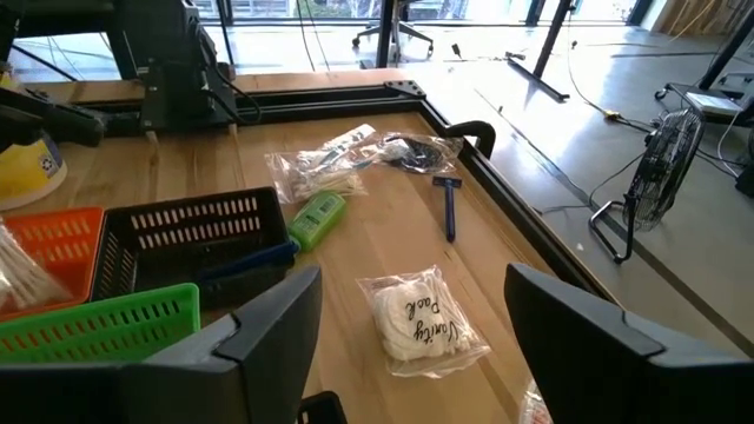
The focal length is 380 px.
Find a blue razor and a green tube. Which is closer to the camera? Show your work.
Blue razor: pixel (449, 206), depth: about 47.1 cm
Green tube: pixel (315, 219), depth: about 41.1 cm
Compare the depths: 41.1 < 47.1
Closer to the camera: green tube
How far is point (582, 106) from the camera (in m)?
2.835
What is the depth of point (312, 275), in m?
0.093
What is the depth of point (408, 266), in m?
0.408
